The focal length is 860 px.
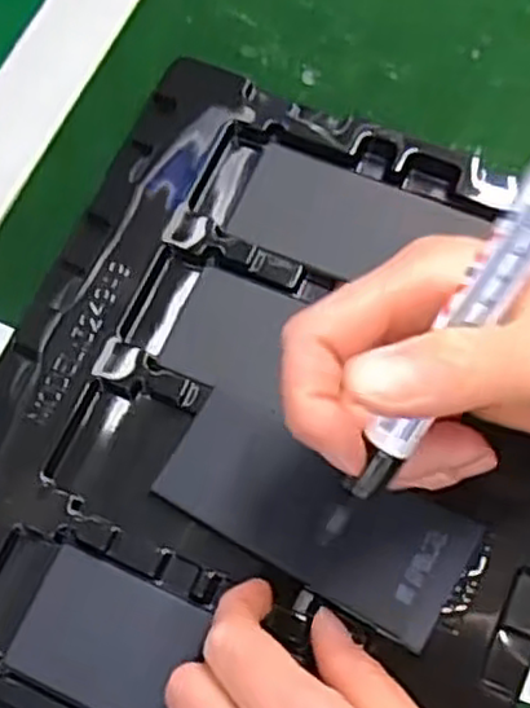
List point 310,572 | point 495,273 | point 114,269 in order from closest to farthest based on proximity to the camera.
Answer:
point 495,273 → point 310,572 → point 114,269

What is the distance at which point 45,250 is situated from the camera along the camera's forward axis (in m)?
0.360

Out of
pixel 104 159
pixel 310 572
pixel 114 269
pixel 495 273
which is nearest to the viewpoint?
pixel 495 273

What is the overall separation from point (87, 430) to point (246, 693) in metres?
0.120

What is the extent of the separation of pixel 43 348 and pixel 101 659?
0.389ft

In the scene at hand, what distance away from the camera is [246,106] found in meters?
0.368

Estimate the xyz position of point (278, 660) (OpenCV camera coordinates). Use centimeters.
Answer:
(0.3, 8.9, 24.3)

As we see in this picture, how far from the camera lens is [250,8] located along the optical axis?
1.333 feet

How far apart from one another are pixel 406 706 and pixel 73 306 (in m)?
0.189

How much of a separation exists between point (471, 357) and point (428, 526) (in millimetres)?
104

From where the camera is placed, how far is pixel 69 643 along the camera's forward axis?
0.289 meters

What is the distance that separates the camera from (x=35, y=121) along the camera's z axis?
1.280 ft

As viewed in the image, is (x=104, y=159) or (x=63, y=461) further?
(x=104, y=159)

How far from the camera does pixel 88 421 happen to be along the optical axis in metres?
0.317

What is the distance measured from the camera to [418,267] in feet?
0.812

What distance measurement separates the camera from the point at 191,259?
0.344m

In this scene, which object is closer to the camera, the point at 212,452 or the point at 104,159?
the point at 212,452

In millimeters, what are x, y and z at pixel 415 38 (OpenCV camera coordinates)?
(66, -140, 404)

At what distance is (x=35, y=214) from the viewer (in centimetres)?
36.8

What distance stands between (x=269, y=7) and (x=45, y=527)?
0.258 metres

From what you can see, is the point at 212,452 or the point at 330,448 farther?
the point at 212,452

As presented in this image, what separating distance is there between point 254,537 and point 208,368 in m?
0.069

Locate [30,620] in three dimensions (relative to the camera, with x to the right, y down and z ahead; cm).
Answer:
(-8.4, 9.5, 29.1)
